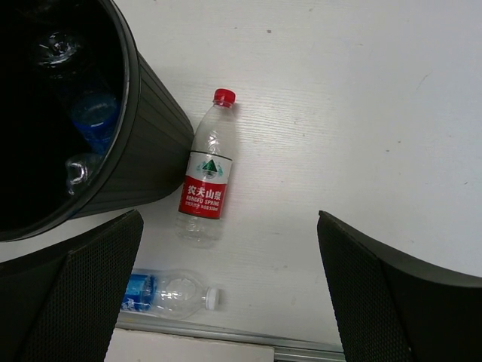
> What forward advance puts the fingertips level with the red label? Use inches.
around 6.5 inches
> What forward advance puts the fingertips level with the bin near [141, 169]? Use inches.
around 4.5 inches
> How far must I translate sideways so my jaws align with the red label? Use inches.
1.9 inches to the left
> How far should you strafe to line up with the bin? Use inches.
3.7 inches to the left
